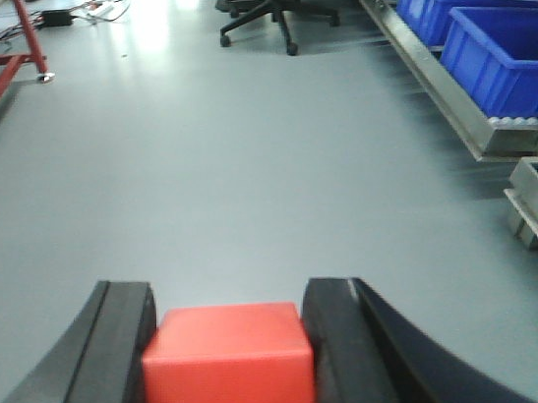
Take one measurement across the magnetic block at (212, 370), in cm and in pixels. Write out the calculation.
Physical span ≈ 3.5 cm
Opposite edges: (143, 374), (312, 365)
Span in pixels = sqrt((312 - 143)^2 + (374 - 365)^2) = 169 px
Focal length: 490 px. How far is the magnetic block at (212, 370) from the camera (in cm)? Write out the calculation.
Distance from the camera = focal length * physical span / span in pixels = 490 * 3.5 / 169 = 10.1 cm
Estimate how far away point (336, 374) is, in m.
0.091
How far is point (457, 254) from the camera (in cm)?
136.2
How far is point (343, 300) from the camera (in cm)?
11.0
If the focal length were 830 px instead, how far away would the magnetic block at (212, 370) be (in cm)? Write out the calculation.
Distance from the camera = focal length * physical span / span in pixels = 830 * 3.5 / 169 = 17.2 cm
